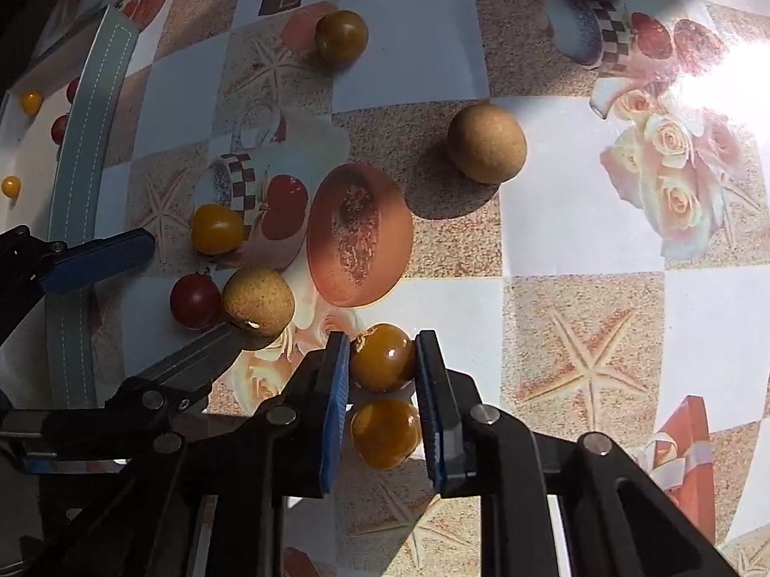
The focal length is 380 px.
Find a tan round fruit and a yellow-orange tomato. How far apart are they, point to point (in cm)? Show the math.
Tan round fruit: at (486, 138), depth ≈ 10.6 cm
Yellow-orange tomato: at (216, 227), depth ≈ 13.8 cm
Difference across the image ≈ 9.8 cm
Depth difference = 13.8 - 10.6 = 3.2 cm
Distance = √(difference across the image² + depth difference²) = √(9.8² + 3.2²) = 10.3 cm
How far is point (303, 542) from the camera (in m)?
0.13
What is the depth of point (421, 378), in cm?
9.7
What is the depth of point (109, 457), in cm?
7.2
